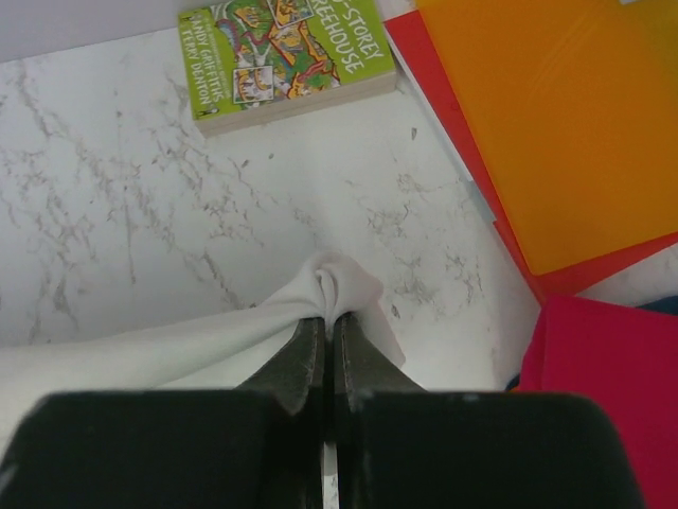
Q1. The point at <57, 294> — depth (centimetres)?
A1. 39.2 cm.

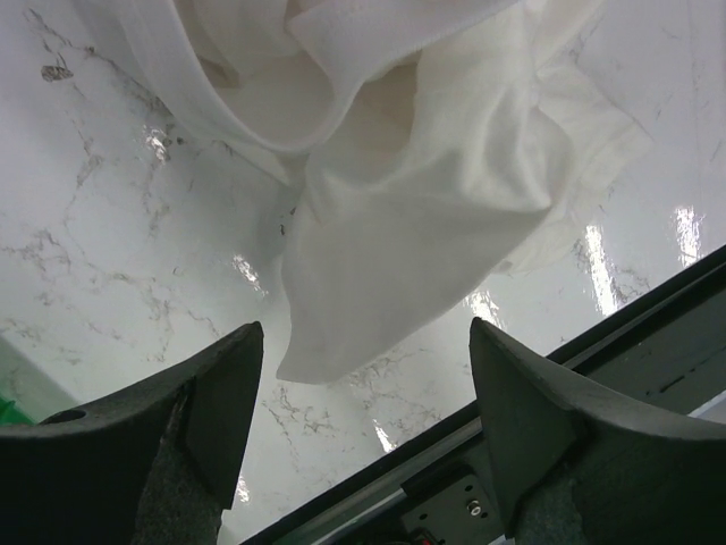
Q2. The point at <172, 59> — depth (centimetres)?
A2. 11.8 cm.

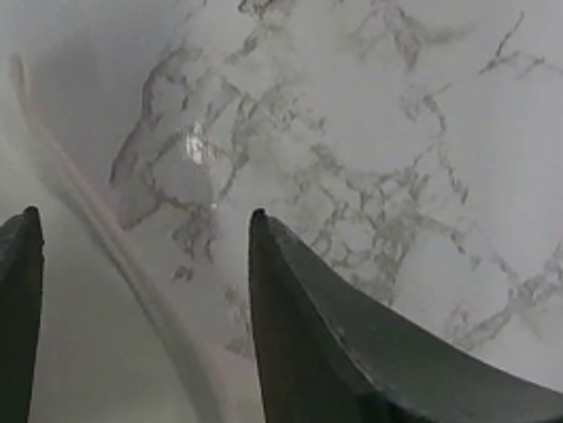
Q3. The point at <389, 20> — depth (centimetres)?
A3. 18.8 cm.

